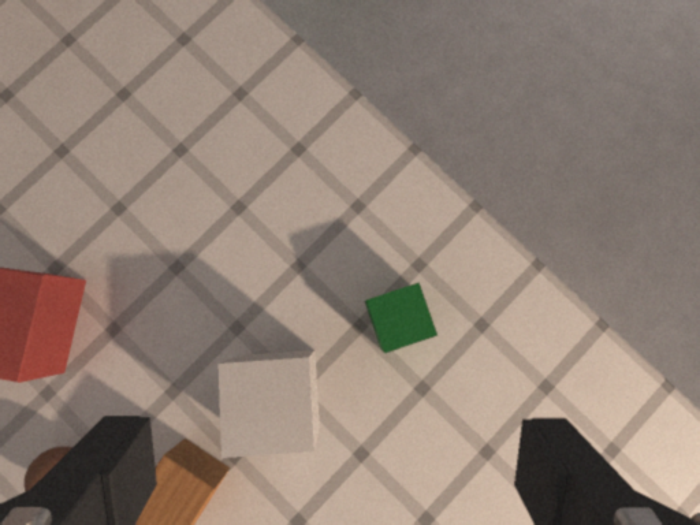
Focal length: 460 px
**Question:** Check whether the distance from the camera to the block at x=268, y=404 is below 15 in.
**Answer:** yes

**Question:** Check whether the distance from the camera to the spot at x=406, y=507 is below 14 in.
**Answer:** yes

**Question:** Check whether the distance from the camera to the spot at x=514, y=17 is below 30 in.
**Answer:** no

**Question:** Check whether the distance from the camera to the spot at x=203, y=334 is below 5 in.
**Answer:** no

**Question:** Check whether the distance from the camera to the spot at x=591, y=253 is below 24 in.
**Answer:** no

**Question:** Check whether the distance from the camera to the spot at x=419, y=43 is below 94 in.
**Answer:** yes

